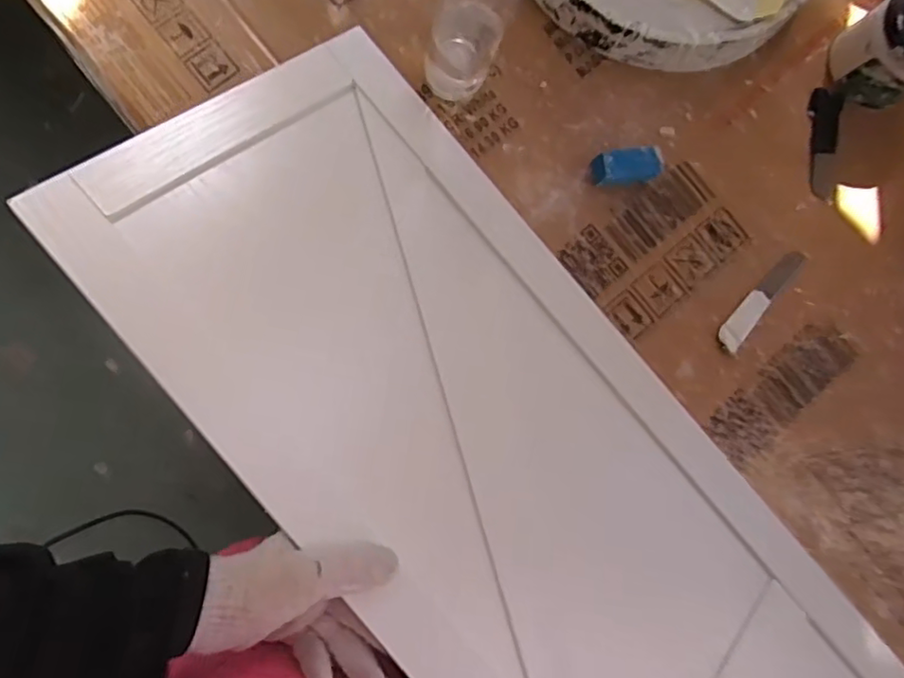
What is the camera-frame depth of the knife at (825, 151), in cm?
58.1
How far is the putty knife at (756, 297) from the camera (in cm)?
55.9
